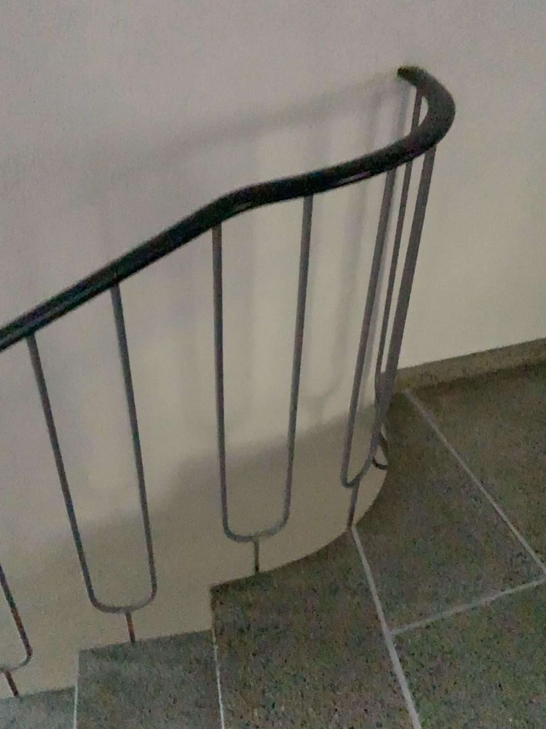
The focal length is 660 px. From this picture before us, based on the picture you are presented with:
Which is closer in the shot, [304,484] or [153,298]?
[153,298]

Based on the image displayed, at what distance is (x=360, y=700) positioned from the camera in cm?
128

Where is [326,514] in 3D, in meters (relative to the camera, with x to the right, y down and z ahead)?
(0.18, 0.50, 2.21)

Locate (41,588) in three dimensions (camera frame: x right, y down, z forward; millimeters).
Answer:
(-709, 689, 2035)

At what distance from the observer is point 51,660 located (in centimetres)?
222

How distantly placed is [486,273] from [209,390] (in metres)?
0.85

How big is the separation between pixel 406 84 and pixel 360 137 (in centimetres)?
14

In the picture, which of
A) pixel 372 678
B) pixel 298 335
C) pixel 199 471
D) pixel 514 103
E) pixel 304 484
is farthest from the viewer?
pixel 304 484

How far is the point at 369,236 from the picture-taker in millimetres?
1639

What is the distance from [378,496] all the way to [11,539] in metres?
1.04

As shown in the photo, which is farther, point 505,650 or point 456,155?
point 456,155

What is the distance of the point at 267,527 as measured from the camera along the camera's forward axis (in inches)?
82.2

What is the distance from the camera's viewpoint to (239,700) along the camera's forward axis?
1.28 meters

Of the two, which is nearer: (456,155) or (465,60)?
(465,60)

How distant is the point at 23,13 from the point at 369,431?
126 centimetres

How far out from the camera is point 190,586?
88.5 inches

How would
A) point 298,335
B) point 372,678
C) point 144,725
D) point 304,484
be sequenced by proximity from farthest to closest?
1. point 304,484
2. point 144,725
3. point 372,678
4. point 298,335

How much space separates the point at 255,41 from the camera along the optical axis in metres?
1.28

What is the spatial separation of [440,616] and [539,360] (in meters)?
1.01

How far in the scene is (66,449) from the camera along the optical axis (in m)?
1.72

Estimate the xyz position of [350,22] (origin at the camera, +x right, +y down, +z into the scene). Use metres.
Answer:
(0.16, -0.68, 1.31)

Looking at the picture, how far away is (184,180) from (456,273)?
82cm

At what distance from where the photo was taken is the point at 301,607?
1428mm
